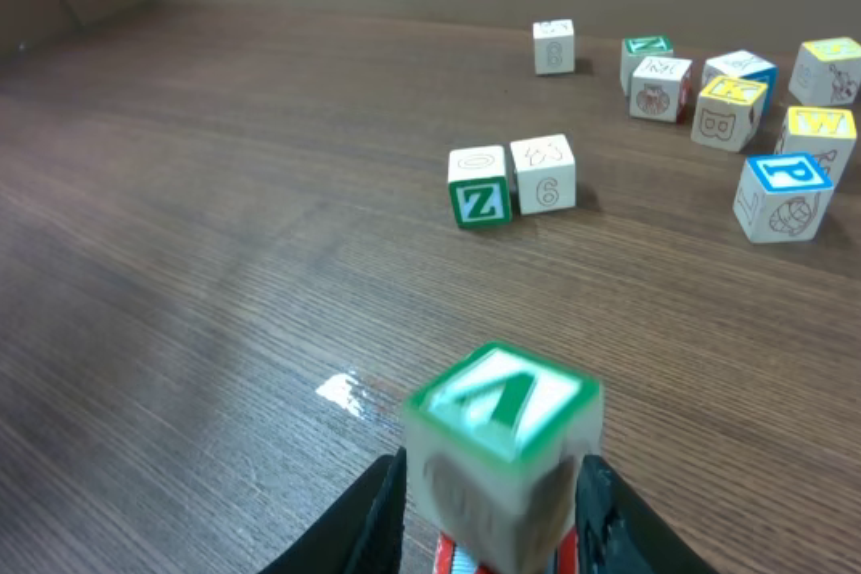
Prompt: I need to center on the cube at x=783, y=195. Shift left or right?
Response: Right.

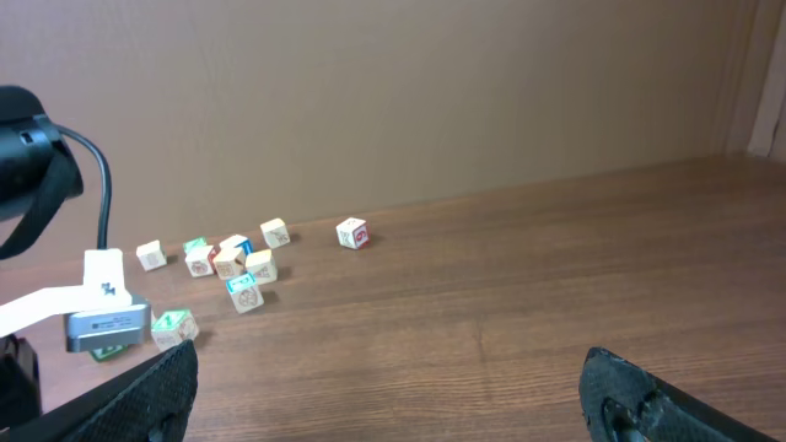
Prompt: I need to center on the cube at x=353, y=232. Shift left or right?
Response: Left.

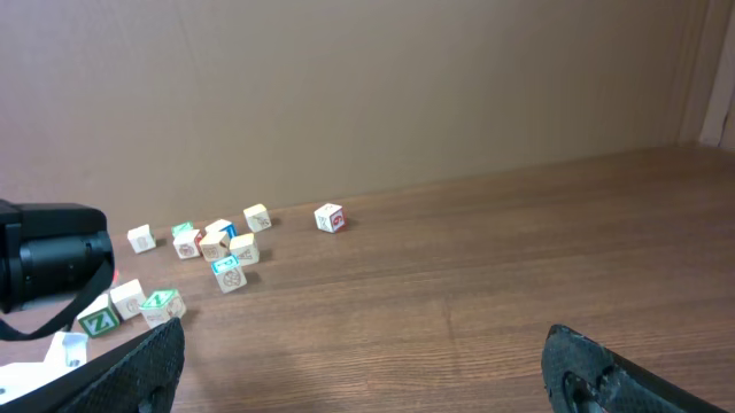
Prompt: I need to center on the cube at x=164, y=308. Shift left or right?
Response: Left.

